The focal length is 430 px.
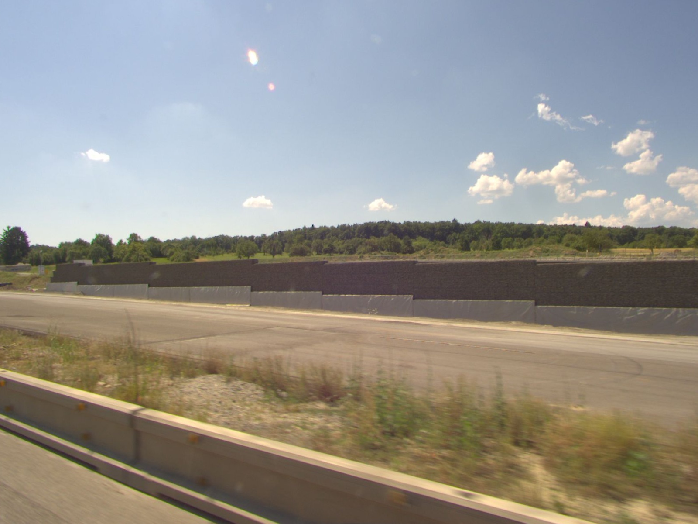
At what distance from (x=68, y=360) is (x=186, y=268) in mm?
45874

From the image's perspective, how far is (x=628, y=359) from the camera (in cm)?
1839

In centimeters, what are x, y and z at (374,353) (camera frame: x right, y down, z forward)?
(108, 377, 1827)

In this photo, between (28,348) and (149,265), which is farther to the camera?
(149,265)

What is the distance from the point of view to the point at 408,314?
37661 mm

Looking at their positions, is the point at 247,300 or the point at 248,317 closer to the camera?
the point at 248,317

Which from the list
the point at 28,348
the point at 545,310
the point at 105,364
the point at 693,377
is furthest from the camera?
the point at 545,310

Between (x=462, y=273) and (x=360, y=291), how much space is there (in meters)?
10.1

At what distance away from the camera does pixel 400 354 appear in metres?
18.3

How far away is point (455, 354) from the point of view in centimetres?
1844

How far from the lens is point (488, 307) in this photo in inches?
1334

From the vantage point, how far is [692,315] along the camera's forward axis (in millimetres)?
26933

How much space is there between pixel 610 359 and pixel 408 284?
20.8 m

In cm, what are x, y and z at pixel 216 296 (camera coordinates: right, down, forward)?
(-1600, 403, 5169)

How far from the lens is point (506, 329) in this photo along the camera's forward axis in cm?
2887

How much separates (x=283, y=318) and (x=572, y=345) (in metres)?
20.0

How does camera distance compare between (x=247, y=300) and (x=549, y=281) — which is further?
(x=247, y=300)

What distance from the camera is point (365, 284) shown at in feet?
133

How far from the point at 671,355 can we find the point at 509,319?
44.7 feet

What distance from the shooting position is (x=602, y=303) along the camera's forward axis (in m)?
29.9

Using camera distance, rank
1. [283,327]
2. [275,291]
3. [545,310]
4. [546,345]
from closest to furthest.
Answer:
[546,345] < [283,327] < [545,310] < [275,291]

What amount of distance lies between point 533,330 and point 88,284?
2664 inches

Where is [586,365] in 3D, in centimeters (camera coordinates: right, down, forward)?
(931, 391, 1671)
